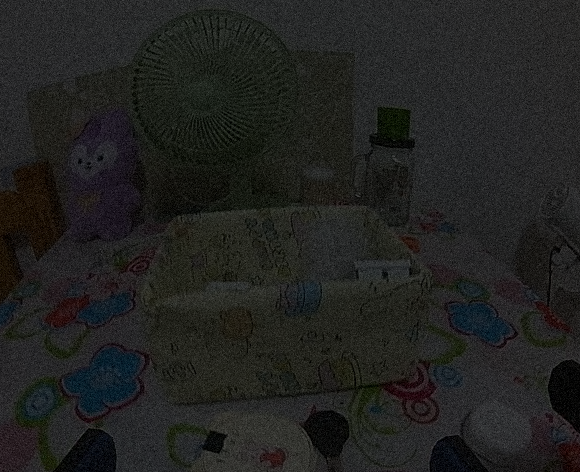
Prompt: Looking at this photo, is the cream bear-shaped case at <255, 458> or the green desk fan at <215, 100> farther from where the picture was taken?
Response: The green desk fan lies farther out.

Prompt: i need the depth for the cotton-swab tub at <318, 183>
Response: It's roughly 62.8 centimetres from the lens.

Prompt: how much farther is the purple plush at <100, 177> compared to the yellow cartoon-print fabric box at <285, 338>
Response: Around 31.3 centimetres deeper.

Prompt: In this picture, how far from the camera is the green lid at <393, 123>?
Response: 54.6 centimetres from the camera.

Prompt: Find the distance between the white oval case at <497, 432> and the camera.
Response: Estimated at 20.7 centimetres.

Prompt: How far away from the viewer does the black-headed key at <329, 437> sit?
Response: It's 23.0 centimetres away.

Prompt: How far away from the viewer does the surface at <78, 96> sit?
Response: Looks like 58.2 centimetres.

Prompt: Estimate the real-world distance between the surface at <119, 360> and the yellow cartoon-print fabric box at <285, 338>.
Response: My estimate is 17.3 centimetres.

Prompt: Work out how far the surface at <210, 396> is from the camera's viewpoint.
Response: Estimated at 25.6 centimetres.

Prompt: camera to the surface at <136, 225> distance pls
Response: Depth: 62.8 centimetres.

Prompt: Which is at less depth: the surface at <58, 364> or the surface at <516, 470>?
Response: The surface at <516, 470> sits closer.

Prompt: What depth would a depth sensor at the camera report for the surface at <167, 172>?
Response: Approximately 65.9 centimetres.

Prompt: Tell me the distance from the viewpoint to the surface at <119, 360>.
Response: 30.7 centimetres.

